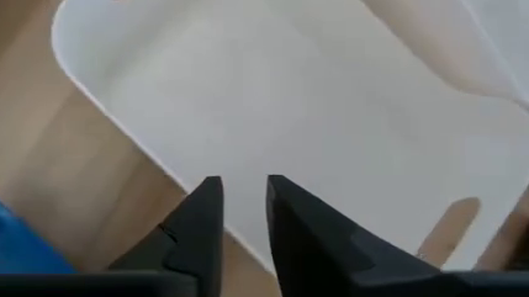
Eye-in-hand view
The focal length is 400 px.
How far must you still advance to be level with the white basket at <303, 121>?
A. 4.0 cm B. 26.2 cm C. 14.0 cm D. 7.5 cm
C
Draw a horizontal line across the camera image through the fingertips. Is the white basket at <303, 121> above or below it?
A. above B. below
A
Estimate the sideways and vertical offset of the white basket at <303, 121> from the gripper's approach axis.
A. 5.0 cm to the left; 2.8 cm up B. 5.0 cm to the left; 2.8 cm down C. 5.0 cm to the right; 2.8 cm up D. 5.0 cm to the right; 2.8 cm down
D
